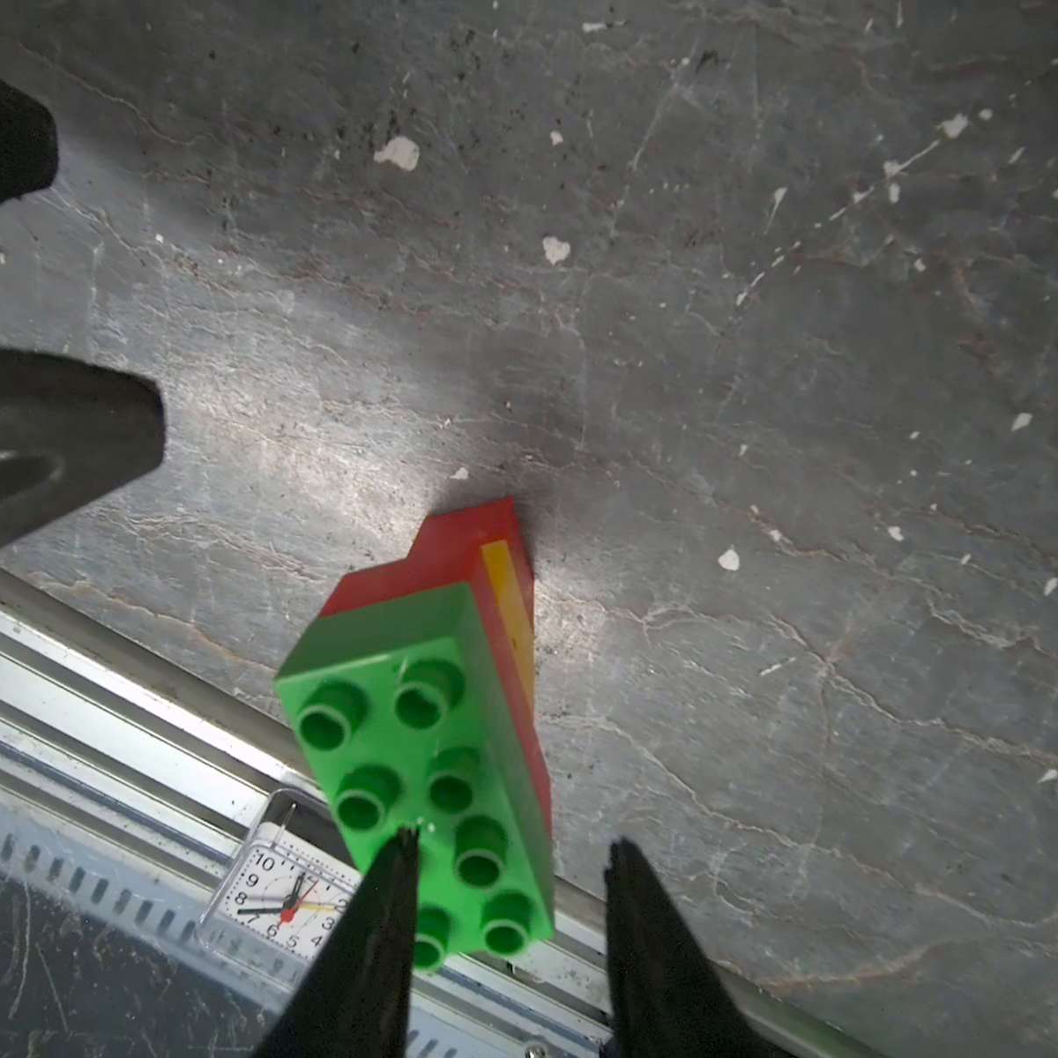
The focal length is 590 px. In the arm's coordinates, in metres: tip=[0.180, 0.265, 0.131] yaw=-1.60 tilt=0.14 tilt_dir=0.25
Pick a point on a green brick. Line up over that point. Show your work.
Green brick: at (427, 760)
Spot straight below the gripper: (526, 800)
Gap right in the image: about -0.017 m
Gap up in the image: about 0.010 m
Image right, in the arm's axes = (cos(yaw), sin(yaw)) = (cos(-1.60), sin(-1.60)) = (-0.029, -1.000)
Image up, in the arm's axes = (-sin(yaw), cos(yaw)) = (1.000, -0.029)
Move = gap right * image right + gap up * image up = -0.017 * (-0.029, -1.000) + 0.010 * (1.000, -0.029) = (0.010, 0.017) m
Goal = tip + move = (0.180, 0.265) + (0.010, 0.017) = (0.190, 0.282) m
Length of the move = sqrt(0.010^2 + 0.017^2) = 0.01972 m
Lined up before moving (within 0.02 m)? 0.01972 < 0.02, so yes
